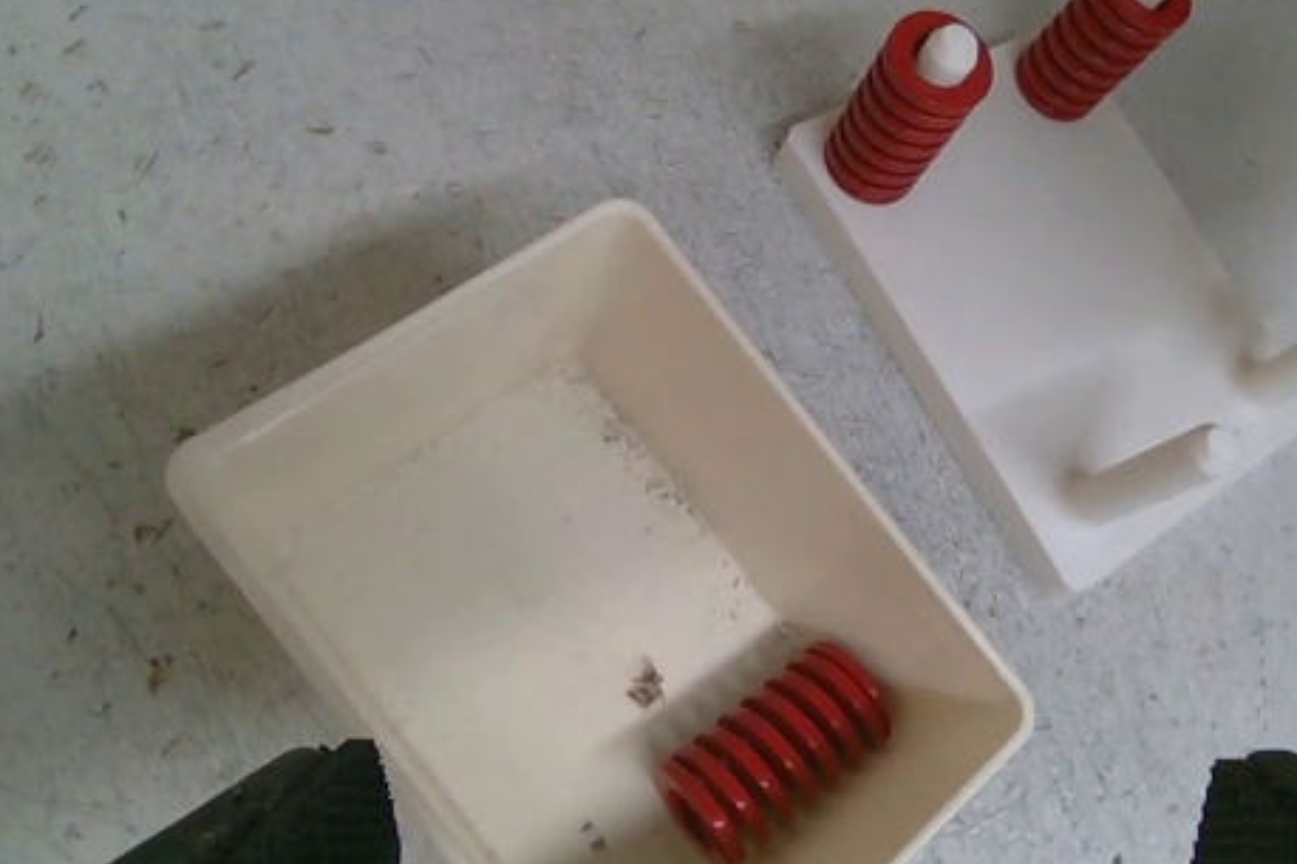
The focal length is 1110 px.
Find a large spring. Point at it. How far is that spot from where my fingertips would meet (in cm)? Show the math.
Where the fingertips would meet: pixel (808, 815), depth ≈ 9.5 cm
Large spring: pixel (1117, 18), depth ≈ 32.2 cm
Ahead = object depth - fingertip depth = 32.2 - 9.5 = 22.7 cm
Right of the fingertips ≈ 9.2 cm
Down from the fingertips ≈ -15.3 cm
Total distance = √(ahead² + right² + down²) = √(22.7² + 9.2² + (-15.3)²) = 28.9 cm
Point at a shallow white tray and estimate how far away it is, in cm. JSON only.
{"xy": [559, 485], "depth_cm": 28.8}
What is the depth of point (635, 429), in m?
0.30
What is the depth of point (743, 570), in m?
0.30
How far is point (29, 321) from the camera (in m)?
0.26
